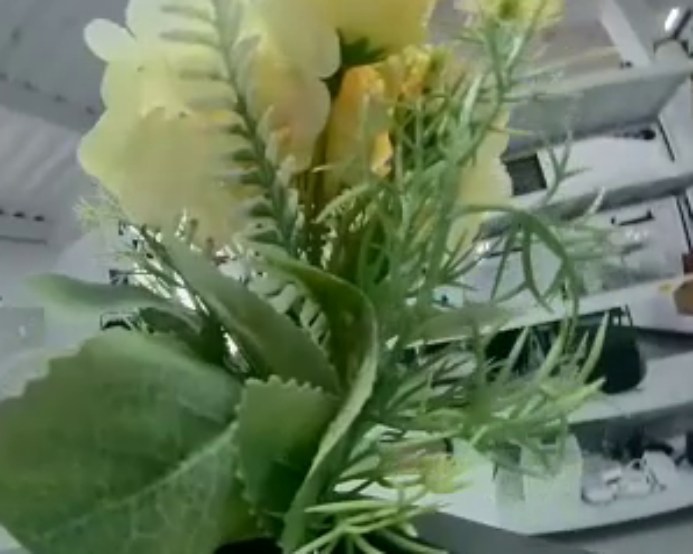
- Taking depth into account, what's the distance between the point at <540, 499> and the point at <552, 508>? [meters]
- About 0.06 metres
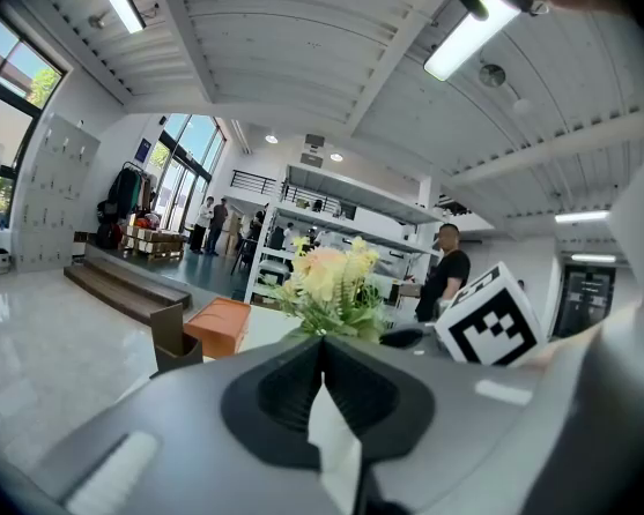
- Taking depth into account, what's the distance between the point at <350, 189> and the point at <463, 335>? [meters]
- About 1.82 metres
